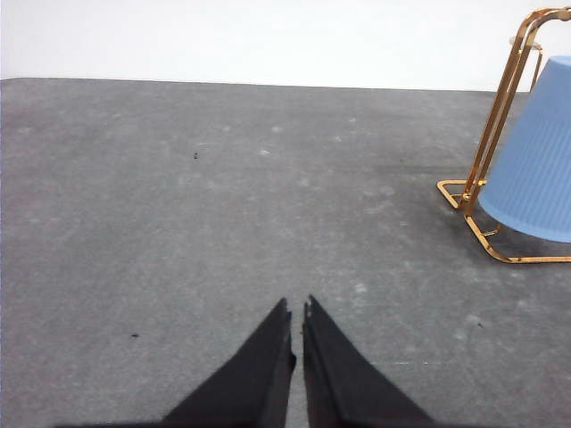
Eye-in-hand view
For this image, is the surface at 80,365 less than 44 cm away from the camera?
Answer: Yes.
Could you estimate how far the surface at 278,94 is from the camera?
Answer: 66.3 cm.
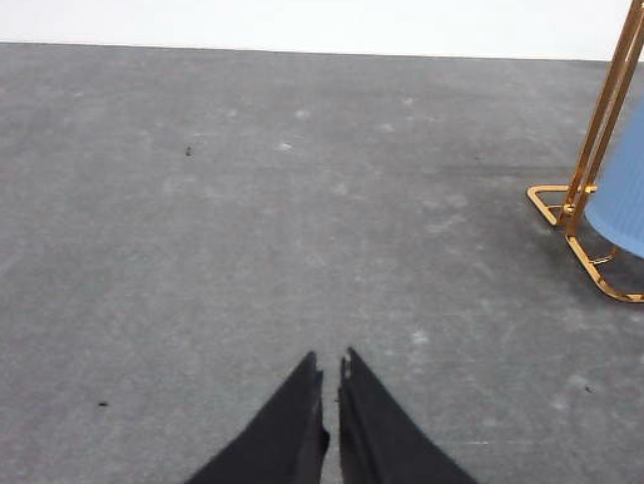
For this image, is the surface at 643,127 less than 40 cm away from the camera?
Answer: Yes.
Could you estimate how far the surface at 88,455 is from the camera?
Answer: 23.2 cm.
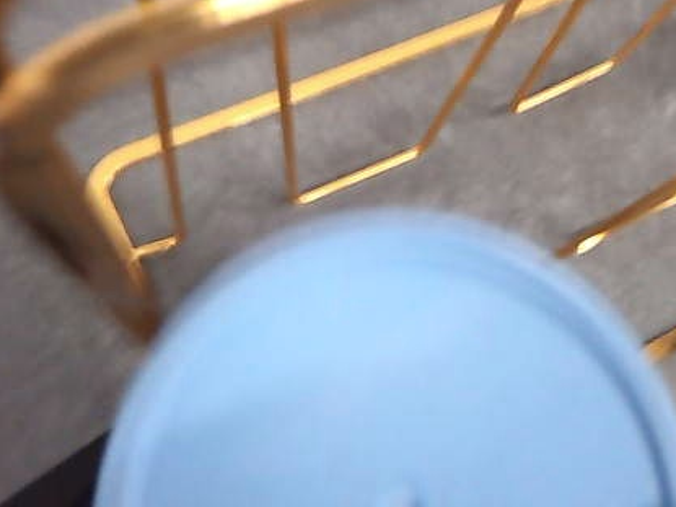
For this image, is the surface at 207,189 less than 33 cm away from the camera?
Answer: Yes.
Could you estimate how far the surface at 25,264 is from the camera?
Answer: 22.4 cm.
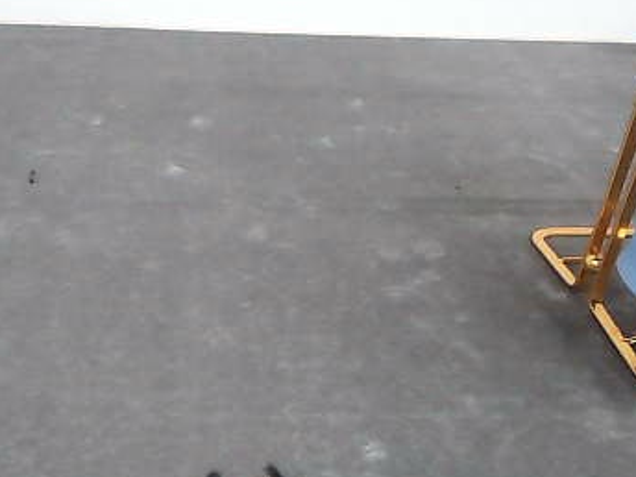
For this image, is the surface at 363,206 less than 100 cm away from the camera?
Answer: Yes.
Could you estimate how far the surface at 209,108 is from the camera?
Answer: 56.5 cm.
